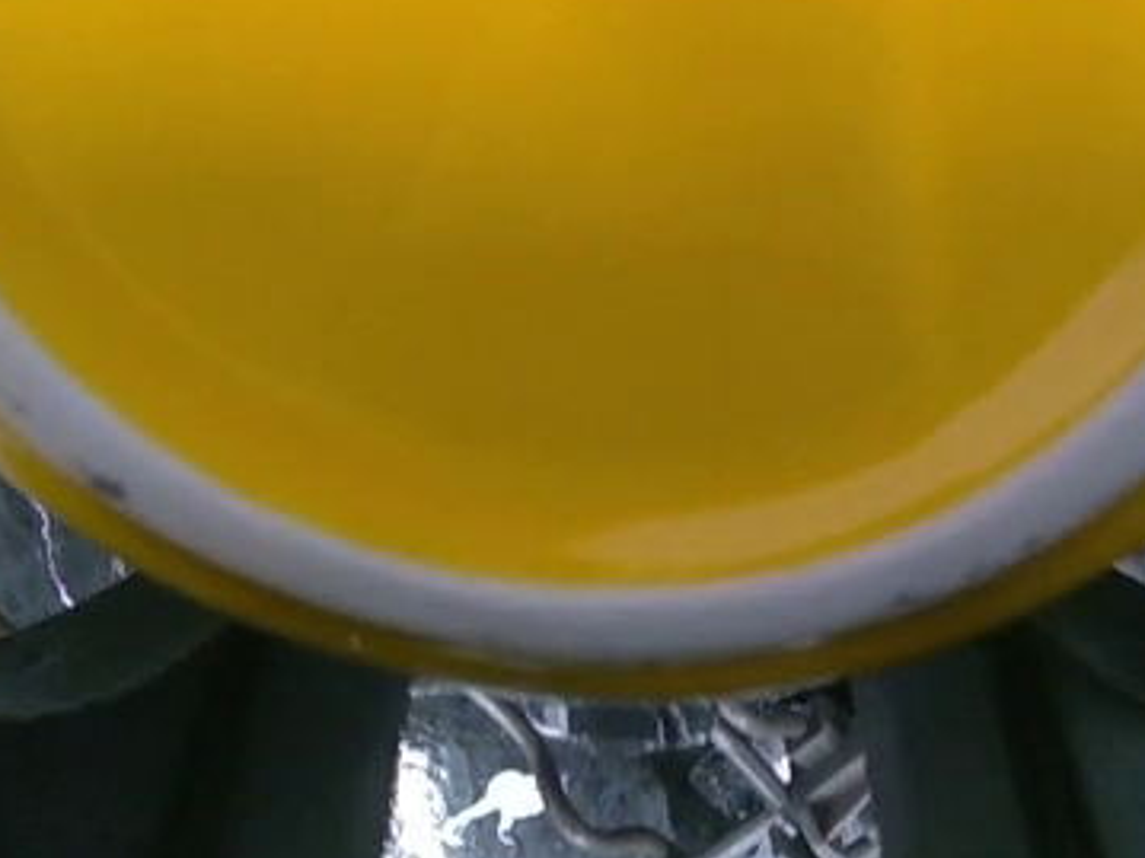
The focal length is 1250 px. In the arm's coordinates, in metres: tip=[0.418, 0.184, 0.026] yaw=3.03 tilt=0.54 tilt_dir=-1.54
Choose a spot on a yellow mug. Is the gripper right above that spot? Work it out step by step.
Yellow mug: at (610, 90)
Going straight down, the gripper lands at: (637, 383)
Offset right in the picture ≈ 0.006 m, after correcting for the viewing angle (in raw pixels, the point is left of the landing spot)
Offset up in the picture ≈ 0.054 m
Picture right, in the arm's axes = (cos(yaw), sin(yaw)) = (cos(3.03), sin(3.03)) = (-0.994, 0.111)
Picture up, in the arm's axes = (-sin(yaw), cos(yaw)) = (-0.111, -0.994)
Move = offset right · picture right + offset up · picture up = 0.006 · (-0.994, 0.111) + 0.054 · (-0.111, -0.994) = (-0.012, -0.053) m
New position = tip + move = (0.418, 0.184) + (-0.012, -0.053) = (0.406, 0.131) m
Length of the move = √((-0.012)² + (-0.053)²) = 0.054 m
Lined up (within 0.02 m)? 0.054 ≥ 0.02, so no
